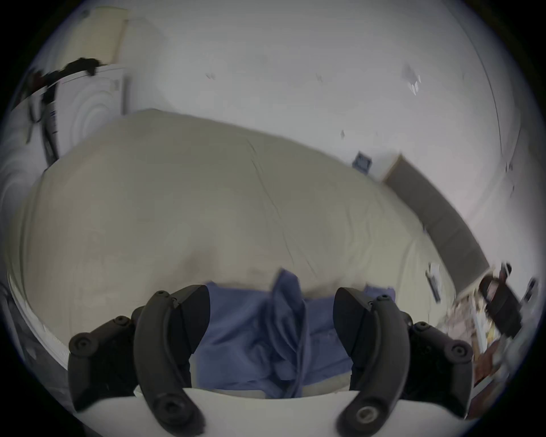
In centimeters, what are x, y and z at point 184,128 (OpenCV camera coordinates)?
(-40.0, -41.0, 58.4)

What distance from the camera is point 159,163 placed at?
360 mm

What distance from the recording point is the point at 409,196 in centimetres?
95.5

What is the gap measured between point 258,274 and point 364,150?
1.324 meters

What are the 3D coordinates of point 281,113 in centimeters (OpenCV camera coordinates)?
(5.4, -67.5, 89.1)

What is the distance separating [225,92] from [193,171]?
74.8 cm

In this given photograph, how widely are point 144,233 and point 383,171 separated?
5.550 ft

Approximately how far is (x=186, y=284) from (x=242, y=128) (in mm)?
910

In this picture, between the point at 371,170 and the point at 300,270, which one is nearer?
the point at 300,270

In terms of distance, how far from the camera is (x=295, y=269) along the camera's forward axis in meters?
0.296

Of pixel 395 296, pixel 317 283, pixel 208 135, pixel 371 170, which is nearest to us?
pixel 317 283

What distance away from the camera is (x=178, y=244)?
24.1 centimetres

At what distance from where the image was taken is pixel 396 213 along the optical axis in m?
0.775

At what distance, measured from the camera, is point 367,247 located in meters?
0.439

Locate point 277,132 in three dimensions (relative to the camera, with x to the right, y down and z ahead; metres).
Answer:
(0.026, -0.578, 0.976)

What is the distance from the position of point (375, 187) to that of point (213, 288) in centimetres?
113.9

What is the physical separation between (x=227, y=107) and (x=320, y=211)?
86.7 cm

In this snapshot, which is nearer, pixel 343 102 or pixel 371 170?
pixel 343 102

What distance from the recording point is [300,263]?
1.017ft

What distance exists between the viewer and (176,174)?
1.161 ft

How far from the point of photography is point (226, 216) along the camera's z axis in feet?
1.064

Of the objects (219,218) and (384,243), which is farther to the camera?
(384,243)

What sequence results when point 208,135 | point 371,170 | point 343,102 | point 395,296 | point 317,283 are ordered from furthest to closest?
point 371,170
point 343,102
point 208,135
point 395,296
point 317,283
